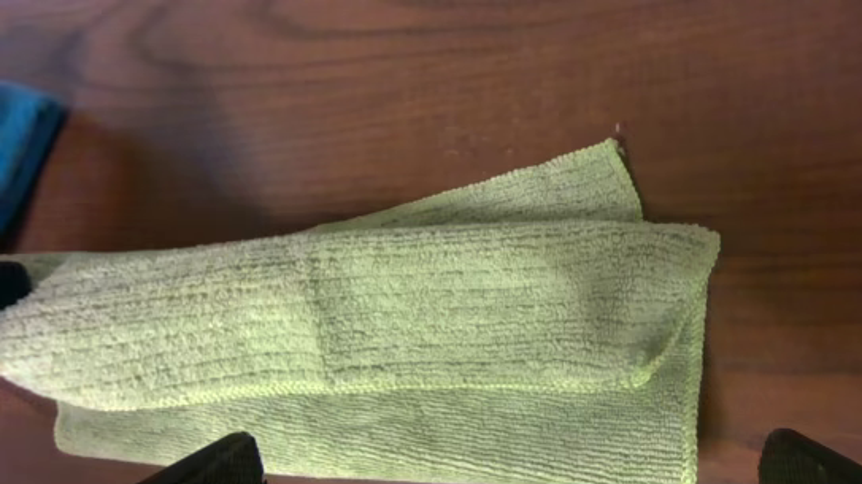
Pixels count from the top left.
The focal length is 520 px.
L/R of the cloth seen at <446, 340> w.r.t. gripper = left
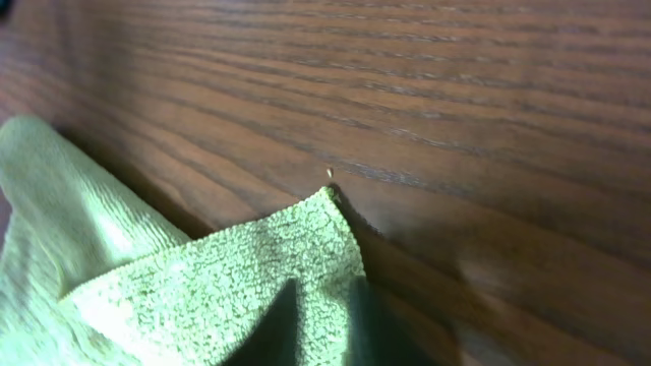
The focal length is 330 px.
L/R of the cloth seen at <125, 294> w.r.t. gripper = left
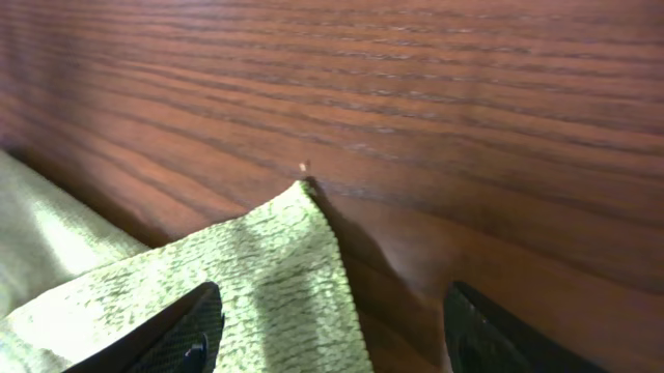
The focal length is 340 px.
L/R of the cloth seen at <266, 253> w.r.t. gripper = left
